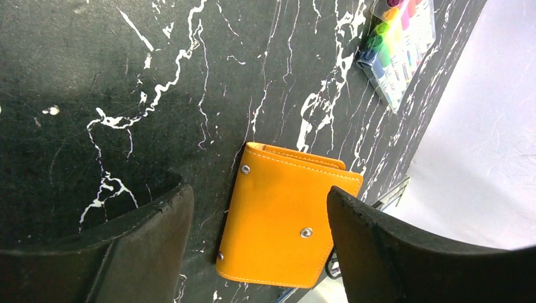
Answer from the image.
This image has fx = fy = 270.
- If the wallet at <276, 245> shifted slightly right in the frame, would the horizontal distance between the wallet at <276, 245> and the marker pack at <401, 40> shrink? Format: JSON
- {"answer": "yes"}
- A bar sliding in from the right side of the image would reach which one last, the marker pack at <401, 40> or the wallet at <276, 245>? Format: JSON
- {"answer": "the wallet"}
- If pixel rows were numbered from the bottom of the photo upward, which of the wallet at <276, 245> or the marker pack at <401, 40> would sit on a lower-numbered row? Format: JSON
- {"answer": "the wallet"}
